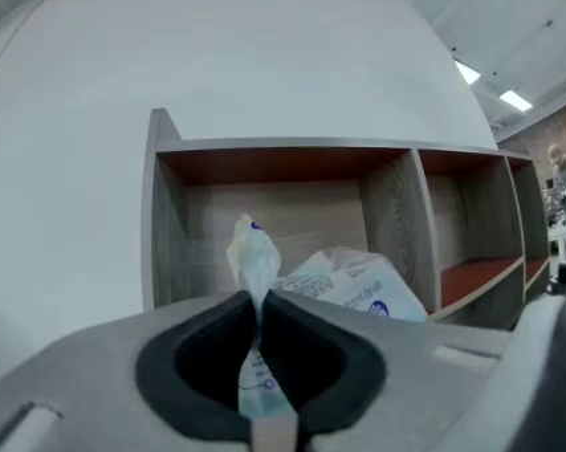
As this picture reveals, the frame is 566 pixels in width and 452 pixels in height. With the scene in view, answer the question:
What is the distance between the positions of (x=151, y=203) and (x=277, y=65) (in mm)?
401

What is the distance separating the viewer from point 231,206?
301 mm

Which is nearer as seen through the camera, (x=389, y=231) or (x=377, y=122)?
(x=389, y=231)

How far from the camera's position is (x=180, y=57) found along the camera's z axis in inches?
12.23

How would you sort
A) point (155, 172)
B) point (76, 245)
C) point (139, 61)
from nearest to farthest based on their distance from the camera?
point (155, 172)
point (76, 245)
point (139, 61)

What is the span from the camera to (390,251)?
11.41 inches

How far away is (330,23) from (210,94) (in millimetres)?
450

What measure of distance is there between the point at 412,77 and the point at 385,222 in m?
0.49

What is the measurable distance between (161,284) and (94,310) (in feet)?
0.77

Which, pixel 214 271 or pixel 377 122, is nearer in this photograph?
pixel 214 271

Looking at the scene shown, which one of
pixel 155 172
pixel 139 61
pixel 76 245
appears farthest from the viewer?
pixel 139 61

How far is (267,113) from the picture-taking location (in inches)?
13.31

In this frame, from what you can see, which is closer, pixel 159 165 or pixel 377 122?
pixel 159 165

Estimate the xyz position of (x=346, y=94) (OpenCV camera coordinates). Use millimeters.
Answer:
(149, -284, 380)

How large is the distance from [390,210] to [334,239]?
99 millimetres

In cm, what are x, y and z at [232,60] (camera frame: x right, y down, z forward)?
(-10.1, -35.7, 33.4)

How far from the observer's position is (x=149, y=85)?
29.3cm

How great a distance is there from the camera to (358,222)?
0.34 meters

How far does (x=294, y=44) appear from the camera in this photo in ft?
1.22

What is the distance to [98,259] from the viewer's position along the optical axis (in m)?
0.26

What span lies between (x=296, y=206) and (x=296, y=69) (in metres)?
0.31

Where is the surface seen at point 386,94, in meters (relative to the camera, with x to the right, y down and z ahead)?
(0.264, -0.310, 0.405)

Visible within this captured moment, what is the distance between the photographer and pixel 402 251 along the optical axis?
0.869 feet
